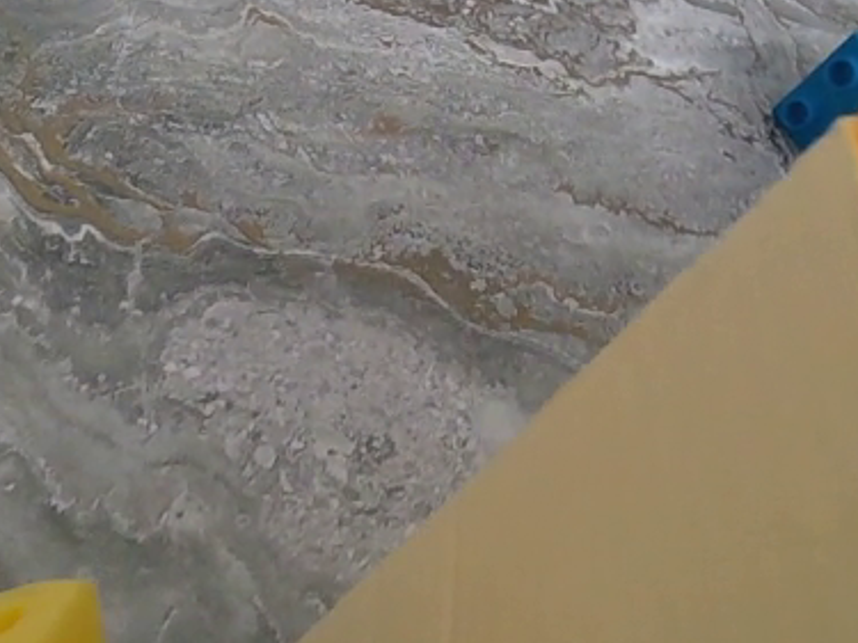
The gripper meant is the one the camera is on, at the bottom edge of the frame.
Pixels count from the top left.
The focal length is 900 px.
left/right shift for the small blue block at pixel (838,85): Right by 14.1 cm.
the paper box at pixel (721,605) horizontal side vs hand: Right.
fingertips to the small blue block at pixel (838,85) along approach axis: 17.6 cm.
